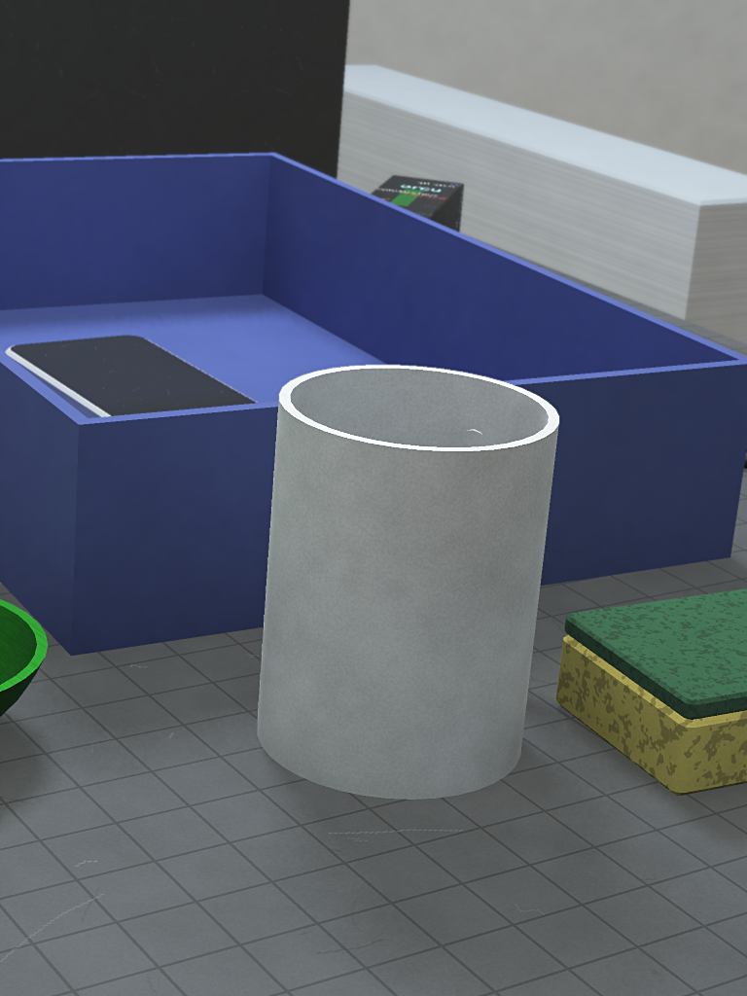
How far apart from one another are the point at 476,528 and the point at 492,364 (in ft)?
1.13

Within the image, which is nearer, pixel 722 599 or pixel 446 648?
pixel 446 648

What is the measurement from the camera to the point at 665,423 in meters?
0.73

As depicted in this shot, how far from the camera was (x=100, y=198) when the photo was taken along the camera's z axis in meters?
1.00

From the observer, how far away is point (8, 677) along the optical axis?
1.938ft

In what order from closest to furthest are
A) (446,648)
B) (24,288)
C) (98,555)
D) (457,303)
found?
(446,648), (98,555), (457,303), (24,288)

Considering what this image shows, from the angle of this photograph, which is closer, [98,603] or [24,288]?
[98,603]

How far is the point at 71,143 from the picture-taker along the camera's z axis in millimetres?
1268

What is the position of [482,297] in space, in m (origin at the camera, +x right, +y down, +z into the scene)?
(0.047, -0.086, 0.885)

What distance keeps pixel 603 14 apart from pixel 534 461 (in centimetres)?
376.5

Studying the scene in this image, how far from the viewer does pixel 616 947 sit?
19.91 inches

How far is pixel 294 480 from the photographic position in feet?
1.82

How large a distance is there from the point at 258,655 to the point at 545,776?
0.360ft

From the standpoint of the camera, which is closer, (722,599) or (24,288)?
(722,599)

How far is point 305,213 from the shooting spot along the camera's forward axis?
3.329 ft

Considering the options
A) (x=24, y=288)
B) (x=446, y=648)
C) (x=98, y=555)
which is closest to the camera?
(x=446, y=648)

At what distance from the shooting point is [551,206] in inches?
83.40

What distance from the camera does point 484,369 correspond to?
2.917ft

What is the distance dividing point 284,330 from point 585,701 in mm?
424

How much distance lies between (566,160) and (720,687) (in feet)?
5.13

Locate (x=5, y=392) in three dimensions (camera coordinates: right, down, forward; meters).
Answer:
(-0.118, -0.034, 0.666)

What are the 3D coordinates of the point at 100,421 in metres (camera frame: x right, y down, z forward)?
(-0.081, -0.023, 0.618)

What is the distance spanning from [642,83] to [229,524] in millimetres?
3716
